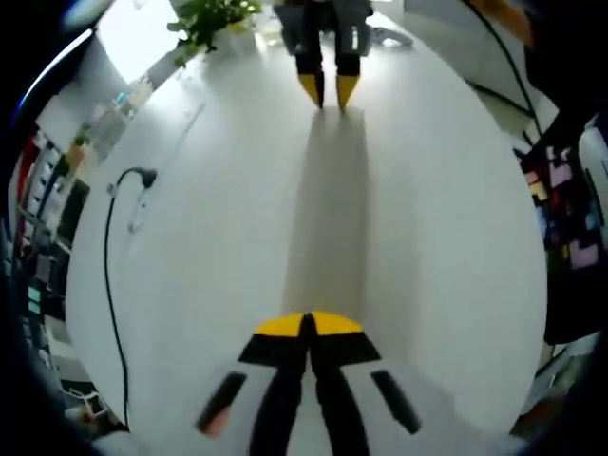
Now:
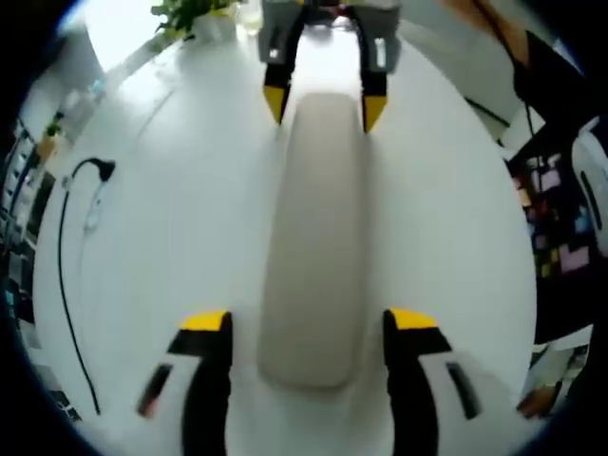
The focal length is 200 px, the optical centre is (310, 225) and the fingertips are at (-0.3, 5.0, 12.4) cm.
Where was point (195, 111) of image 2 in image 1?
[226, 122]
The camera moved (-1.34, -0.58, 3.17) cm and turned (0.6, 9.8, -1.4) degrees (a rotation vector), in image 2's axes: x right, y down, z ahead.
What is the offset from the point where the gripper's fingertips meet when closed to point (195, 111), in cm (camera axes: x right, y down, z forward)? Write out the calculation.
Match in image 1: (226, 122)
Lens distortion: too large to triangulate
Estimated depth ≈ 20.4 cm
Right of the camera ≈ -15.5 cm
Down from the camera ≈ -15.4 cm
From the fingertips = (right, down, depth) − fingertips = (-15.5, -15.4, 20.4) − (-0.3, 5.0, 12.4) = (-15.2, -20.4, 8.0) cm
Would closing now pinch that exact spot? no
